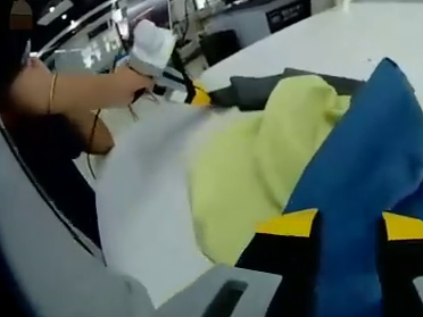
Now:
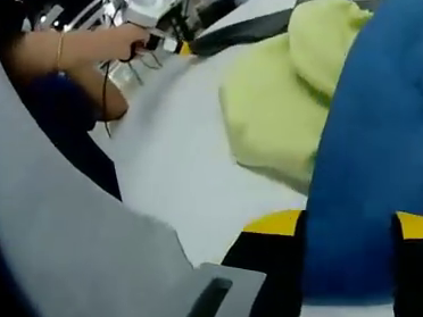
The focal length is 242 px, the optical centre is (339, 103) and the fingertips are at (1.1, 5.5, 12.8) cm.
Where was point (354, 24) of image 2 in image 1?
[329, 117]
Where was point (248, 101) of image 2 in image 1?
[214, 193]
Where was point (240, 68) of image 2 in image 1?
[214, 150]
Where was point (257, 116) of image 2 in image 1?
[218, 214]
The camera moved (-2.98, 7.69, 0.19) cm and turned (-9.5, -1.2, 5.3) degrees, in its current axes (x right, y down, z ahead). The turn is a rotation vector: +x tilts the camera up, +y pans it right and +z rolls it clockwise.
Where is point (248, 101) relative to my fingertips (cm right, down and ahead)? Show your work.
In image 1: (214, 193)
Lens distortion: too large to triangulate
Estimated depth ≈ 24.7 cm
Right of the camera ≈ -9.8 cm
Down from the camera ≈ -0.2 cm
Offset = (right, down, depth) − fingertips = (-9.8, -0.2, 24.7) − (1.1, 5.5, 12.8) = (-10.9, -5.7, 11.9) cm
Between the fingers? no
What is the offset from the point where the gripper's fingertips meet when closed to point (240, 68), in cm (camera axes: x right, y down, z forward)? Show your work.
In image 1: (214, 150)
Lens distortion: too large to triangulate
Estimated depth ≈ 29.2 cm
Right of the camera ≈ -12.9 cm
Down from the camera ≈ -4.6 cm
Offset = (right, down, depth) − fingertips = (-12.9, -4.6, 29.2) − (1.1, 5.5, 12.8) = (-14.0, -10.1, 16.4) cm
Between the fingers? no
